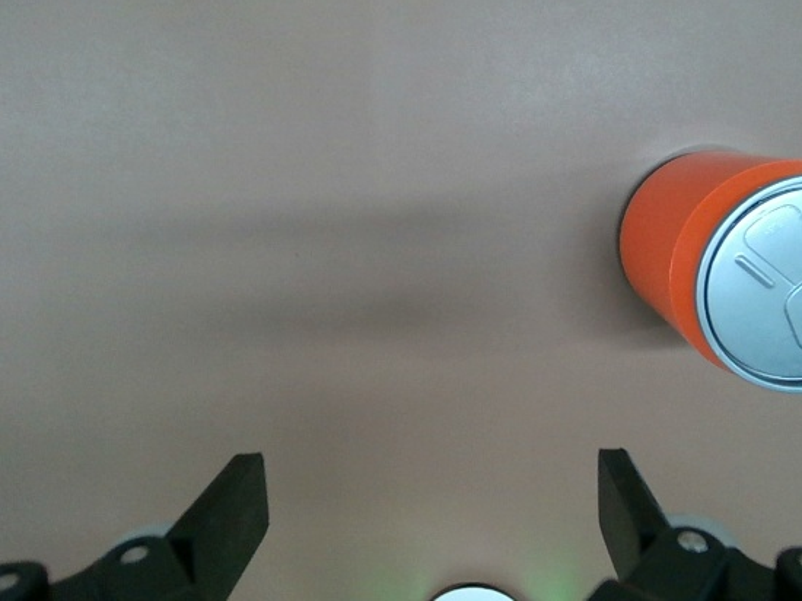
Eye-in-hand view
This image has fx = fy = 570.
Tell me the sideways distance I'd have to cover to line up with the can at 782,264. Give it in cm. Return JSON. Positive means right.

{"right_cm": 24.1}

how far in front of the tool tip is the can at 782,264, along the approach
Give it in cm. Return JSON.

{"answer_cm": 24.8}

